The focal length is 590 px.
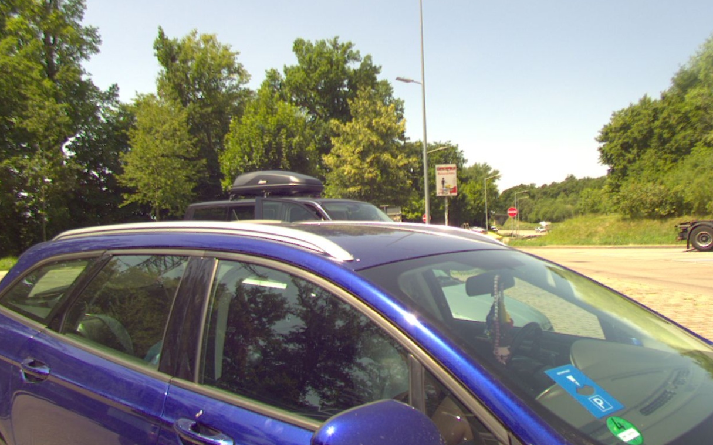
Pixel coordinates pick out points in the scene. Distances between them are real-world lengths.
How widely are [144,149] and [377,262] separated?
101ft

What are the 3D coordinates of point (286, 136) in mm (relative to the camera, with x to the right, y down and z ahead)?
(-4229, -5040, 35228)

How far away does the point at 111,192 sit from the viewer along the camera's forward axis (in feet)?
137

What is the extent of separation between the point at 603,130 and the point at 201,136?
33371mm

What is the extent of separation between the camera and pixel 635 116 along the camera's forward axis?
48.0 meters

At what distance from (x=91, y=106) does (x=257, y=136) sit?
590 inches

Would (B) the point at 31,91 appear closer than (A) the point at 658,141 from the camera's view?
Yes

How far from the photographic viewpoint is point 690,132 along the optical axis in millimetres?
45565

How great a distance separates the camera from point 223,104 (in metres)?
49.6

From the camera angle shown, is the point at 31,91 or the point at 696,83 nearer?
the point at 31,91

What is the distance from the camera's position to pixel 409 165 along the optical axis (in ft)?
79.5

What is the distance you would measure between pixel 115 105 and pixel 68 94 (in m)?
7.74

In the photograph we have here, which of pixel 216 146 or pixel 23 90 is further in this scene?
pixel 216 146

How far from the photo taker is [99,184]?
39.5 meters

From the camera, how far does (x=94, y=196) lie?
3686cm

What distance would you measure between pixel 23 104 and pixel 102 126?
1145 cm

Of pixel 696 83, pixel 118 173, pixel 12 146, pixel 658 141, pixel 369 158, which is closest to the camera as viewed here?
pixel 369 158

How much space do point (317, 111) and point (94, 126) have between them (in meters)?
43.4

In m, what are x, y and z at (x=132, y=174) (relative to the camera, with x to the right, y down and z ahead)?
(-11.99, -2.50, 30.95)

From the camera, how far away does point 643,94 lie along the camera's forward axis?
4871 centimetres

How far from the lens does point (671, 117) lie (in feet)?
156

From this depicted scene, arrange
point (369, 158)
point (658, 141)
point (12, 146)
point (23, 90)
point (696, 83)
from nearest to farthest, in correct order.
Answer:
point (369, 158), point (12, 146), point (23, 90), point (658, 141), point (696, 83)

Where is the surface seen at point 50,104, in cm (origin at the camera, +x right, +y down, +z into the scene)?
(-1561, -584, 2925)
